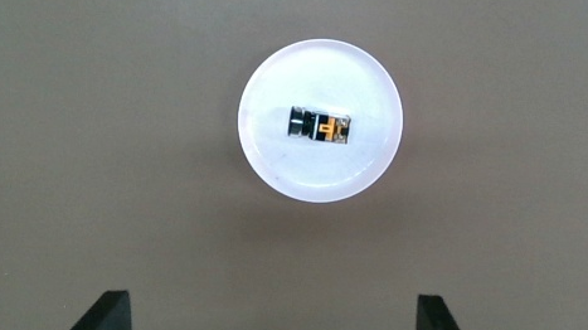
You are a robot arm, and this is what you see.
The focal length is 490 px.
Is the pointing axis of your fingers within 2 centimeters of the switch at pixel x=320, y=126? no
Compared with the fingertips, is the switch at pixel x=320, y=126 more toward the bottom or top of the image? top
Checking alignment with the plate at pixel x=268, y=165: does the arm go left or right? left
